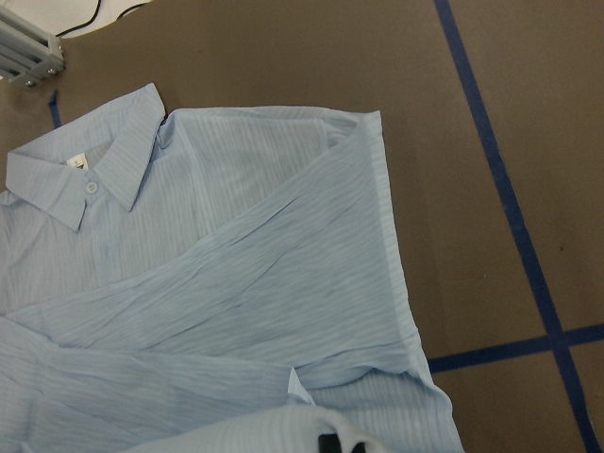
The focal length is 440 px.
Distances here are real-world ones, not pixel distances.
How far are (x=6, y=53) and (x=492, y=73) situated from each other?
1.483 ft

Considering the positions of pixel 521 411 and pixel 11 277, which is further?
pixel 11 277

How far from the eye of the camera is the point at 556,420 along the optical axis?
0.924 ft

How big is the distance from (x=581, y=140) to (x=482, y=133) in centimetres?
6.4

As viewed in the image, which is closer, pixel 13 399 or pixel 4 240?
pixel 13 399

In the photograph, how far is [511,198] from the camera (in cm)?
30.9

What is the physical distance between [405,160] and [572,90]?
12.3cm

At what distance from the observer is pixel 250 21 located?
0.403 m

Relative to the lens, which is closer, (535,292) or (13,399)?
(535,292)

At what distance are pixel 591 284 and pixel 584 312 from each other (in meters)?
0.019

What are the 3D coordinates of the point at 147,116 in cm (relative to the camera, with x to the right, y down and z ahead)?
(-14.7, -10.3, 41.3)

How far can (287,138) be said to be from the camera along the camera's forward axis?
373 mm

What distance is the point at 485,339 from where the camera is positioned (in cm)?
30.2

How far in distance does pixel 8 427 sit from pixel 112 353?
14.7cm

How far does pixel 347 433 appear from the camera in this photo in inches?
6.27

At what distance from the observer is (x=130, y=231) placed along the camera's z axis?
1.363 ft

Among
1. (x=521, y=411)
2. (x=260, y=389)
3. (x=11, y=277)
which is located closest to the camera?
(x=521, y=411)

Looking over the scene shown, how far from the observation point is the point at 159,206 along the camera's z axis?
40.9 cm

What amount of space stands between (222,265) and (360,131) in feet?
0.532

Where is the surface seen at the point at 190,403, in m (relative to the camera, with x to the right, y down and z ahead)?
(-0.095, 0.150, 0.367)

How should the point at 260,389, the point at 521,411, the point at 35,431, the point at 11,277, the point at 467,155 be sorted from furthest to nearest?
1. the point at 11,277
2. the point at 35,431
3. the point at 260,389
4. the point at 467,155
5. the point at 521,411

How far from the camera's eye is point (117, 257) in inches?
16.42

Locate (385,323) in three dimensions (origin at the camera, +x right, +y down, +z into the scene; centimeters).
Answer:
(5.9, 7.0, 31.2)
